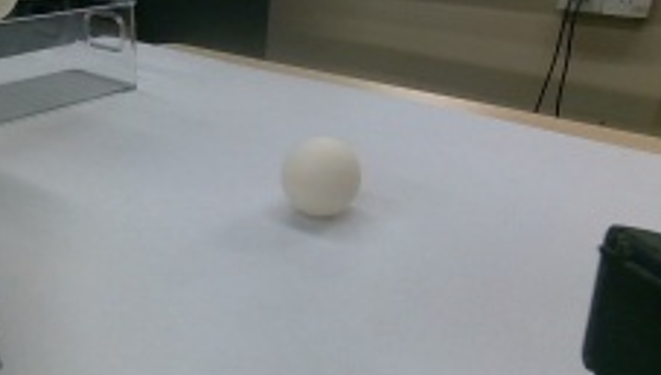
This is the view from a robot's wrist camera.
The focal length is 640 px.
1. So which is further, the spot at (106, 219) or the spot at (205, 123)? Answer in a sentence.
It would be the spot at (205, 123).
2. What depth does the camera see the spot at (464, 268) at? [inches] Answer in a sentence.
I'd say 11.3 in.
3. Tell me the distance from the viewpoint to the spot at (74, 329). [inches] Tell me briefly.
Roughly 8.9 in from the viewpoint.
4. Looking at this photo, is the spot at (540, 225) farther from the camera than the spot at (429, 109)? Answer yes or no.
No.
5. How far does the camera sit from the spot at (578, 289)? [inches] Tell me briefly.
Approximately 11.0 in.
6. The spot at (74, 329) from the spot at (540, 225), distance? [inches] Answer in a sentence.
My estimate is 8.9 in.
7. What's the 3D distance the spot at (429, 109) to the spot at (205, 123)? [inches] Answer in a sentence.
It comes to 6.6 in.
